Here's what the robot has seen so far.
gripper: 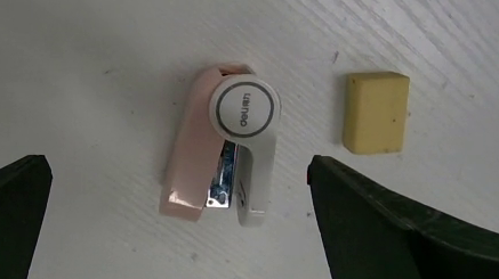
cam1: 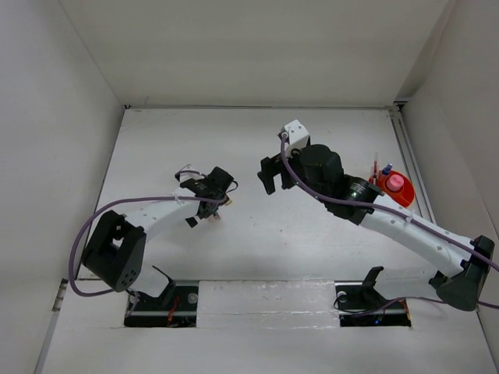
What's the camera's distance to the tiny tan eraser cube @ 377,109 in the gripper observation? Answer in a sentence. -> The tiny tan eraser cube @ 377,109 in the gripper observation is at a depth of 17.9 cm.
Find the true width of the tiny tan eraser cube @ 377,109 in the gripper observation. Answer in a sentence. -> To grasp the tiny tan eraser cube @ 377,109 in the gripper observation, the gripper must open about 2.5 cm.
